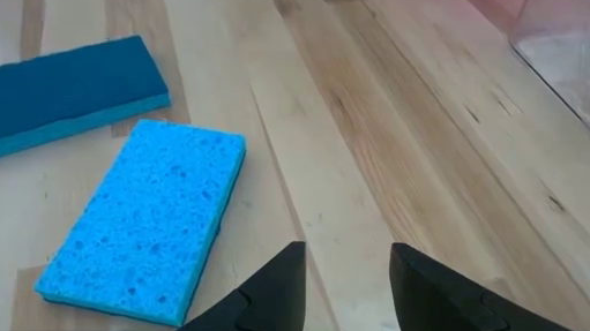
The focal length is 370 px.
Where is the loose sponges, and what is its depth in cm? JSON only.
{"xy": [146, 225], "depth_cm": 18.1}
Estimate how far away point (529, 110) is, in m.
0.262
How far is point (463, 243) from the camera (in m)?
0.203
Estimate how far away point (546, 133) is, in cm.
25.1
